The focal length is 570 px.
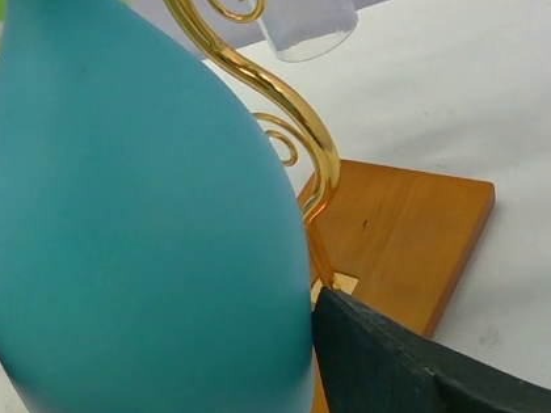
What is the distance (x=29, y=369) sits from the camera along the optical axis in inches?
4.03

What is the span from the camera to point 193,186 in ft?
0.326

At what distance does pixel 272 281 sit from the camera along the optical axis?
11.2cm

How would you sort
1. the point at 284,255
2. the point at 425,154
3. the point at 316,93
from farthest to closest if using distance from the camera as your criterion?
1. the point at 316,93
2. the point at 425,154
3. the point at 284,255

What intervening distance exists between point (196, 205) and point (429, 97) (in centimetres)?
41.7

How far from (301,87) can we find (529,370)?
31.6 centimetres

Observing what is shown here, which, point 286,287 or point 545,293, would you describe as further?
point 545,293

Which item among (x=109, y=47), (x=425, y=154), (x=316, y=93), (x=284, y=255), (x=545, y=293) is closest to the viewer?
(x=109, y=47)

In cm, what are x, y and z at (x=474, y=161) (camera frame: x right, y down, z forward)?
(13.5, -3.0, 42.8)

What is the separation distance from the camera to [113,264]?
0.314 feet

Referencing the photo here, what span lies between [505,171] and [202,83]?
0.352 meters

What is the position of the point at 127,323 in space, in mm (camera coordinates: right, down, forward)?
(-26, 21, 98)

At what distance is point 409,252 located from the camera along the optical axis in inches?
14.56

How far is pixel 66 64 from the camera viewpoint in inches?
3.54

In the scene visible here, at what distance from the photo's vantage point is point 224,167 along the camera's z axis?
10.4cm

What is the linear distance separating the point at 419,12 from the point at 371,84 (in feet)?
0.334

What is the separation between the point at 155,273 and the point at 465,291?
0.298 metres

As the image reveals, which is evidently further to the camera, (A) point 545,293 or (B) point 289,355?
(A) point 545,293

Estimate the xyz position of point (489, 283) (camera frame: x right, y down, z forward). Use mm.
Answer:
(124, 46, 362)

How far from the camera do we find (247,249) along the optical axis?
0.107 meters

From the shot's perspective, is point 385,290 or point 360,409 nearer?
point 360,409

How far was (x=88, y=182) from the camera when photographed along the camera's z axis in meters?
0.093

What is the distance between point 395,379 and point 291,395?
2.8cm
